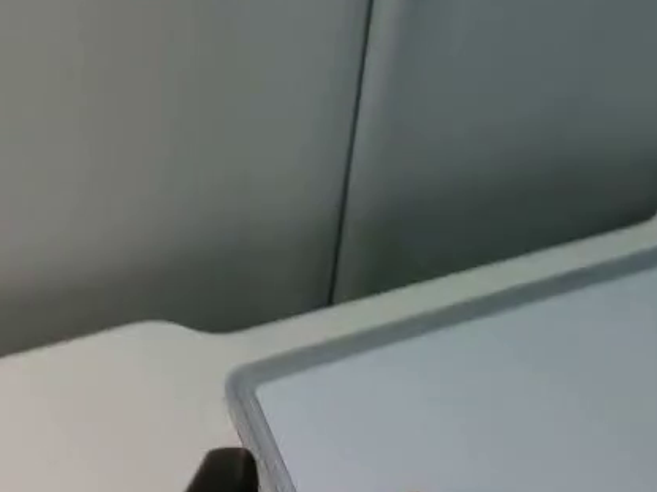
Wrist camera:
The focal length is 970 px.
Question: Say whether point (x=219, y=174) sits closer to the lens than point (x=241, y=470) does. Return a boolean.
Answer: false

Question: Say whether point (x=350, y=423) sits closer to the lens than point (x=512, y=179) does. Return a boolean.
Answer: true

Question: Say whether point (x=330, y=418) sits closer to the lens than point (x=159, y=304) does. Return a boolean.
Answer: true

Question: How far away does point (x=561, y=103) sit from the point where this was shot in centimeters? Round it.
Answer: 68cm

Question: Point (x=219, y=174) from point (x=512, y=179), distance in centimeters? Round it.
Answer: 23cm

